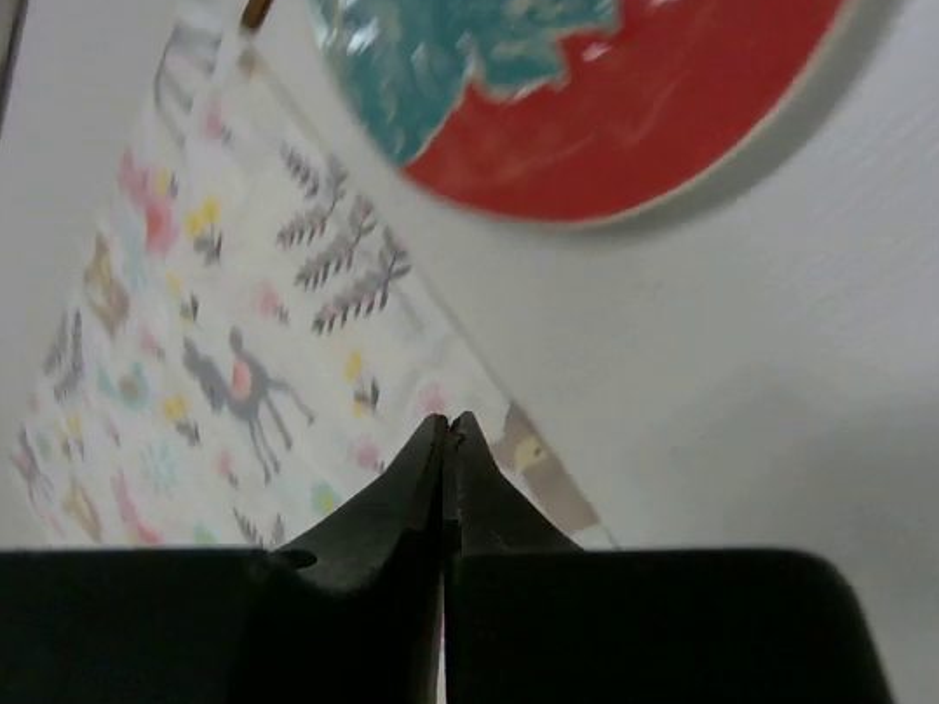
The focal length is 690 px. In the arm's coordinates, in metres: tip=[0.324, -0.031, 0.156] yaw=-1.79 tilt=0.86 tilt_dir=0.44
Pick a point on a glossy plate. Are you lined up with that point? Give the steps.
Glossy plate: pixel (551, 68)
Going straight down, the gripper lands at: (673, 321)
Error right in the picture ≈ -0.043 m
Error up in the picture ≈ 0.090 m
Picture right, in the arm's axes = (cos(yaw), sin(yaw)) = (cos(-1.79), sin(-1.79)) = (-0.217, -0.976)
Picture up, in the arm's axes = (-sin(yaw), cos(yaw)) = (0.976, -0.217)
Move = error right × picture right + error up × picture up = -0.043 × (-0.217, -0.976) + 0.090 × (0.976, -0.217) = (0.097, 0.022) m
New position = tip + move = (0.324, -0.031) + (0.097, 0.022) = (0.421, -0.009) m
Distance to move = √(0.097² + 0.022²) = 0.099 m
Lined up (within 0.02 m)? 0.099 ≥ 0.02, so no
